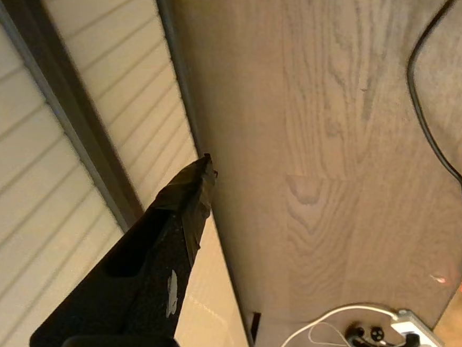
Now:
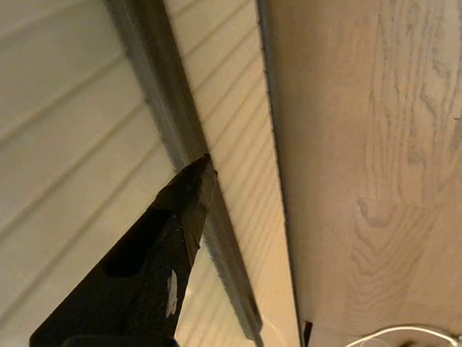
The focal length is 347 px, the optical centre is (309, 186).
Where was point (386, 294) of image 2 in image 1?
[326, 274]
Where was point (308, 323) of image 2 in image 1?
[256, 314]
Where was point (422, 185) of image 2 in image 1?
[343, 158]
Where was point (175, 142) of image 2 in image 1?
[37, 68]
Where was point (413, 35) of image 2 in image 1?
[314, 9]
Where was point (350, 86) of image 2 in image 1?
[263, 61]
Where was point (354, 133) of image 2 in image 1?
[273, 109]
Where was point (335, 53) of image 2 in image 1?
[245, 29]
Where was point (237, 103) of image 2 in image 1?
[131, 60]
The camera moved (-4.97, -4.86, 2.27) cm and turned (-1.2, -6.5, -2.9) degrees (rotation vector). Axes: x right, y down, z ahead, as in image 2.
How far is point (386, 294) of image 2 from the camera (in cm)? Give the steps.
In image 1: (326, 274)
Lens distortion: small
Corrected for the turn = (326, 274) rotated by (1.2, 6.5, 2.9) degrees = (361, 269)
Shift in x = 361 − 386 = -25 px
Pixels from centre = 361 − 309 = 52 px
Depth = (focal length × move right − pixels from centre × move ahead) ÷ shift = (347 × (-4.97) − 52 × 2.27) ÷ (-25) = (-1724.59 − 118.04) ÷ (-25) = -1842.63 ÷ (-25) = 73.7 cm
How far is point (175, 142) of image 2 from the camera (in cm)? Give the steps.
In image 1: (37, 68)
Lens distortion: small
Corrected for the turn = (37, 68) rotated by (1.2, 6.5, 2.9) degrees = (100, 57)
Shift in y = 57 − 142 = -85 px
Pixels from centre = 57 − 186 = -129 px
Depth = (focal length × move down − pixels from centre × move ahead) ÷ shift = (347 × (-4.86) − (-129) × 2.27) ÷ (-85) = (-1686.42 − (-292.83)) ÷ (-85) = -1393.59 ÷ (-85) = 16.4 cm
